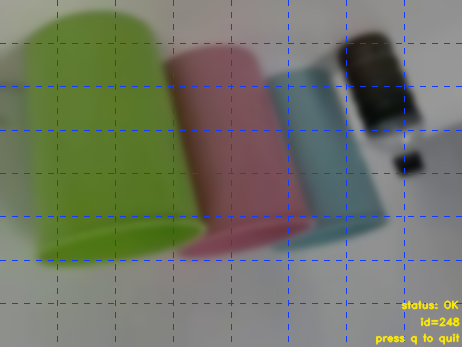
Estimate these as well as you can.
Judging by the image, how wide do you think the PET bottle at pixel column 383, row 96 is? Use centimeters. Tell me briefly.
roughly 6.8 centimetres

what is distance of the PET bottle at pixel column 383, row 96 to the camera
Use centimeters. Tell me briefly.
Somewhere near 62.5 centimetres.

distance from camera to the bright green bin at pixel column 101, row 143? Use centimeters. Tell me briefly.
Somewhere near 44.7 centimetres.

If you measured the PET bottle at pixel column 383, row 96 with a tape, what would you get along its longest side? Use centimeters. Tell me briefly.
Estimated 18.9 centimetres.

